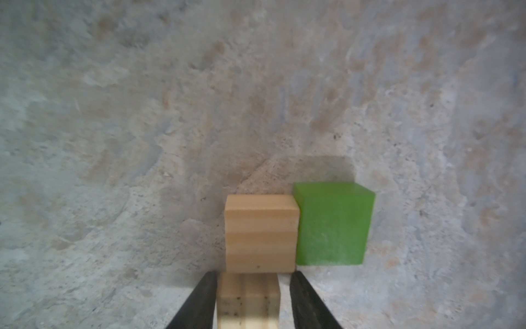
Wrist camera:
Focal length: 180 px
Operator: If paint floods the photo upward from the bottom, does the green cube at 333,225 stay clear of it longer than the tan block at 247,301? Return JSON.
Robot: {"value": "yes"}
Operator: Suppose the camera faces due south. Is the green cube at 333,225 on the west or east side of the tan block at 247,301? Return JSON.
Robot: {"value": "west"}
Operator: Cutting away the image from the bottom up, is the tan block at 247,301 gone before the green cube at 333,225? Return JSON.
Robot: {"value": "yes"}
Operator: To wedge a folded napkin into the gap between the green cube at 333,225 and the tan block at 247,301, which side of the tan block at 247,301 should it go against, from the camera's view: right or left? Return JSON.
Robot: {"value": "right"}
